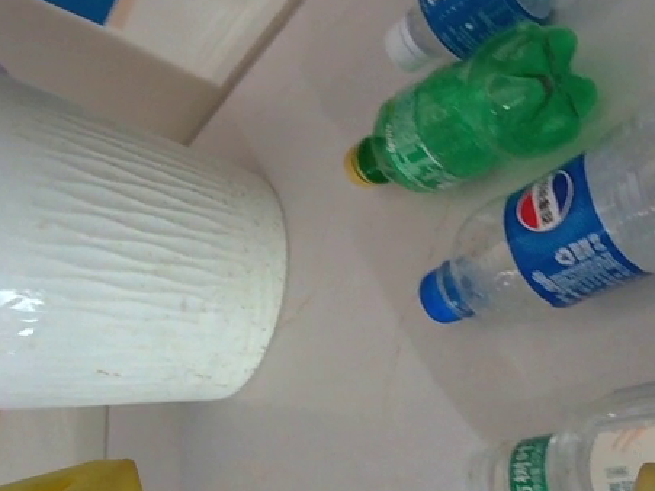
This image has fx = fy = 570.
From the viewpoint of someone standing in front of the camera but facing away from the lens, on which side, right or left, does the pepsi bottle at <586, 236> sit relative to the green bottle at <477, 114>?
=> right
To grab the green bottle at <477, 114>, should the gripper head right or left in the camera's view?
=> right
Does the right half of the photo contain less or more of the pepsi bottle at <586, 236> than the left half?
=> more
